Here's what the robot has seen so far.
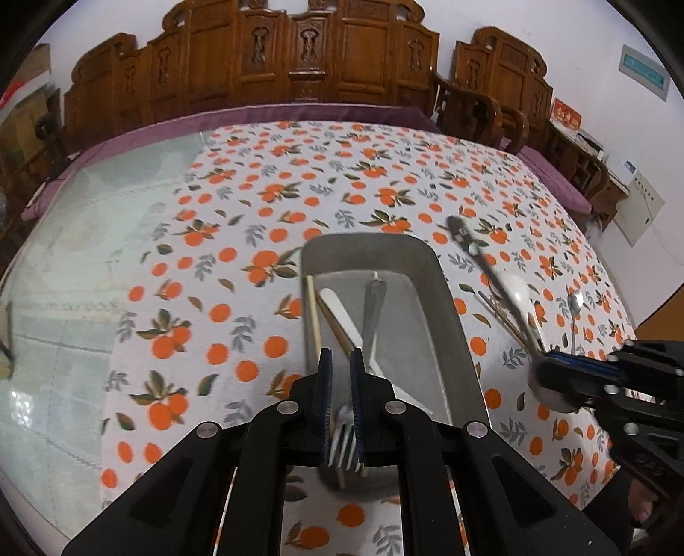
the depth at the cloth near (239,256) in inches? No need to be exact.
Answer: 11 inches
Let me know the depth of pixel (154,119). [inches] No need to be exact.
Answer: 33 inches
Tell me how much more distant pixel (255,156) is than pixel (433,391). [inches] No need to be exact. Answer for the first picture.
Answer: 8 inches
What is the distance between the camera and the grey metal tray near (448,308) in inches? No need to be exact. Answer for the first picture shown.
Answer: 8 inches
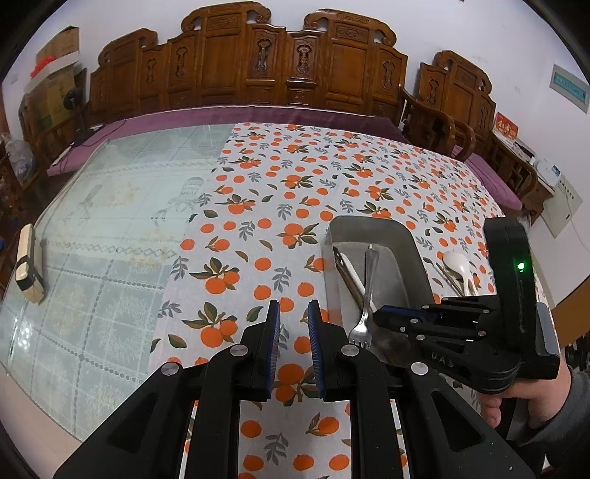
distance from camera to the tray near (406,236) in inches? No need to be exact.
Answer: 12 inches
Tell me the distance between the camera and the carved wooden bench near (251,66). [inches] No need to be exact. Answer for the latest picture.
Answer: 36 inches
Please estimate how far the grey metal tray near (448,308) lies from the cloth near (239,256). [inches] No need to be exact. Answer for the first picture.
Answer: 9 inches
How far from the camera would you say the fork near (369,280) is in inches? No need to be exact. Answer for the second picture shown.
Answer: 12 inches
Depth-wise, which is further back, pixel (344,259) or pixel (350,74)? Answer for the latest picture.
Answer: pixel (350,74)
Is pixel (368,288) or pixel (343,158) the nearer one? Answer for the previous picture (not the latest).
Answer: pixel (368,288)
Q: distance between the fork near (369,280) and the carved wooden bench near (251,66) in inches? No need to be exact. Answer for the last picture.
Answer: 50 inches
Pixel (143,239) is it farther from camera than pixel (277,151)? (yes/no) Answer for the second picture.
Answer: no
